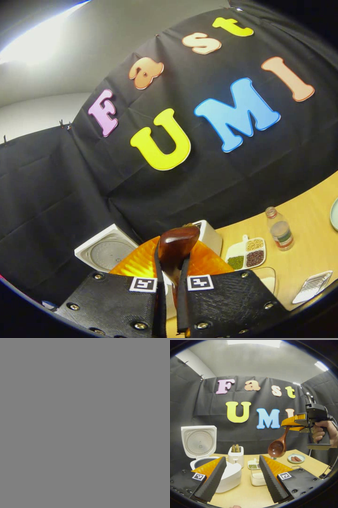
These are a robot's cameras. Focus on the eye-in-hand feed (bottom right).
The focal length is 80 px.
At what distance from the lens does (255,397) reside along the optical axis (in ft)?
3.336

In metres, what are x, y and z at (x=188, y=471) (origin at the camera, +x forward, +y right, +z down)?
(0.047, -0.081, 0.073)

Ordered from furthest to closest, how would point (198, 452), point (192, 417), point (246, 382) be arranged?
point (246, 382), point (192, 417), point (198, 452)

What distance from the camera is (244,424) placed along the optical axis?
3.229ft

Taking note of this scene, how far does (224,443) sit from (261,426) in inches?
22.71

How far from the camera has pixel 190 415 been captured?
2.467 feet

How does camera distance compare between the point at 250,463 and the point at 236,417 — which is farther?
the point at 236,417

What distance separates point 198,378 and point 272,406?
135.4cm

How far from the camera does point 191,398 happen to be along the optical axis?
28.74 inches

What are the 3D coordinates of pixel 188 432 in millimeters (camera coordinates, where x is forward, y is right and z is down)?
(302, -371, 58)

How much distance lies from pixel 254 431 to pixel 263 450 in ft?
1.133

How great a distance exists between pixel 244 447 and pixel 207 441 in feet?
2.033

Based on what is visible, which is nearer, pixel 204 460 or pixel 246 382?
pixel 204 460

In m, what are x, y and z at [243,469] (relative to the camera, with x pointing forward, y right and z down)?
(0.565, -0.081, 0.473)

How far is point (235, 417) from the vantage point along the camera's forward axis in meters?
0.960

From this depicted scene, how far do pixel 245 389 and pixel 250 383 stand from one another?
173 mm

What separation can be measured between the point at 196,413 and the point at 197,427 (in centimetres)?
71.8

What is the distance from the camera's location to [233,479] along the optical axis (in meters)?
0.259

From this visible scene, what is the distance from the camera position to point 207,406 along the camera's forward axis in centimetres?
87.8

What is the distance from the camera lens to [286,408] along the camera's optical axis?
105.4 centimetres

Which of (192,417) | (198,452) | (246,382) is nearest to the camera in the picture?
(198,452)

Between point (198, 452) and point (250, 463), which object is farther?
point (250, 463)

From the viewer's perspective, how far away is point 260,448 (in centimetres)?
100.4
